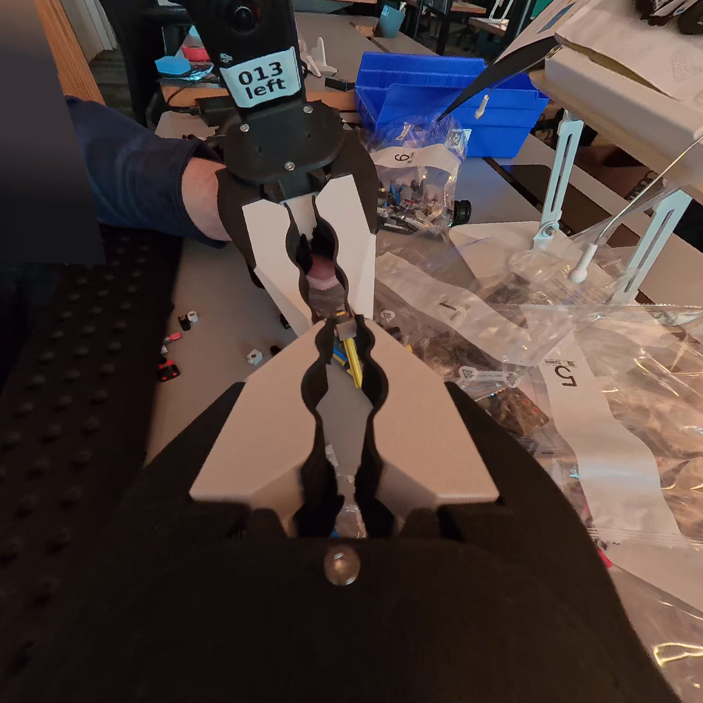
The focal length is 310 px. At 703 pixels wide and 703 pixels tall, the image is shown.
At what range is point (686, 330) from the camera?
0.26 m

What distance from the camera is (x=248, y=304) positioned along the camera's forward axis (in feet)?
1.01

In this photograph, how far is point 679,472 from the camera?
0.18 m

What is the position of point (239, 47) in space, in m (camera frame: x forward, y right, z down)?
(0.145, -0.053, -0.143)

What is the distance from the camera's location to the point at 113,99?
2.55 metres

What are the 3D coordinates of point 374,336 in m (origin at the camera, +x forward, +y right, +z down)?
(0.117, 0.009, -0.005)

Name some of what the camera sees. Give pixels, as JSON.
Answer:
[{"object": "yellow axle", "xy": [353, 361]}]

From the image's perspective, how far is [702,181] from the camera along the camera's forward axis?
0.18 meters

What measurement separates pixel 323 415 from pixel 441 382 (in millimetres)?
160

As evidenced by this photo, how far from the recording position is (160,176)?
266mm

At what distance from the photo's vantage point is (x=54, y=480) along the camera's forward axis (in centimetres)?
17.7

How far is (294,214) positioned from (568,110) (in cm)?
27.5

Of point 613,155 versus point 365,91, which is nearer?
point 365,91

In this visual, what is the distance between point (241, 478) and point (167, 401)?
211mm

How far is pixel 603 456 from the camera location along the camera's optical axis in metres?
0.20

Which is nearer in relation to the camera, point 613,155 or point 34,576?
point 34,576

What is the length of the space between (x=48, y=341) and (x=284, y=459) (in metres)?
0.28
